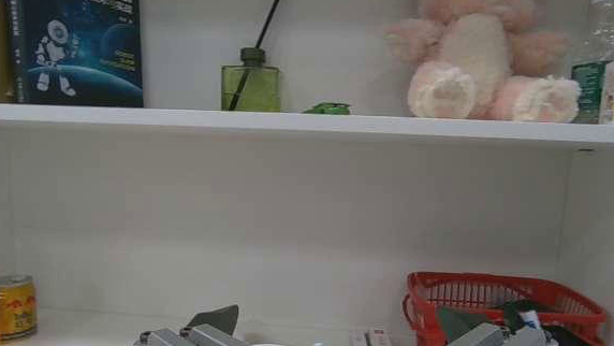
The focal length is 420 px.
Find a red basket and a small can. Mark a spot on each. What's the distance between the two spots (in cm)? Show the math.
Red basket: at (466, 291), depth ≈ 70.8 cm
Small can: at (15, 288), depth ≈ 63.4 cm
Difference in the image plane ≈ 70.5 cm
Depth difference = 70.8 − 63.4 = 7.4 cm
Straight-line distance = √(difference in the image plane² + depth difference²) = √(70.5² + 7.4²) = 70.9 cm
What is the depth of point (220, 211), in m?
0.732
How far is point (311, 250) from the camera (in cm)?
72.9
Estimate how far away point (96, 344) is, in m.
0.651
